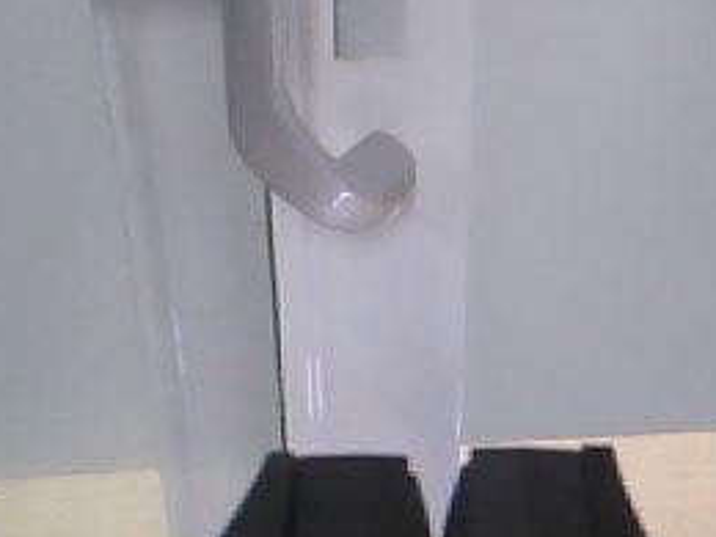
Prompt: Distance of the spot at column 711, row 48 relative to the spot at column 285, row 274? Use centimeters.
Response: The segment joining the spot at column 285, row 274 and the spot at column 711, row 48 has a length of 175.9 centimeters.

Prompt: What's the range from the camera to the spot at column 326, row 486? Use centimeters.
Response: The camera sees the spot at column 326, row 486 at a depth of 10.8 centimeters.

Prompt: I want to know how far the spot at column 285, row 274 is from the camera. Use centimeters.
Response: The spot at column 285, row 274 is at a depth of 53.4 centimeters.

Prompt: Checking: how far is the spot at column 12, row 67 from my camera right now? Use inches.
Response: In camera coordinates, the spot at column 12, row 67 has a depth of 19.7 inches.

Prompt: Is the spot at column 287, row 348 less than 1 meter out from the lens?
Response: Yep.

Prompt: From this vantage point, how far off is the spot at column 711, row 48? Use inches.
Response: The estimated depth of the spot at column 711, row 48 from the camera is 84.5 inches.

